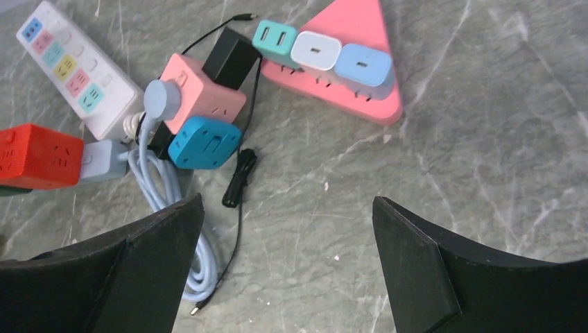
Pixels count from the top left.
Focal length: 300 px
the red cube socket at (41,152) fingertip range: 326 millimetres
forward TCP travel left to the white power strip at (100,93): 235 millimetres
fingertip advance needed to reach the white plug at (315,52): 148 millimetres
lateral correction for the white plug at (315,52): Right
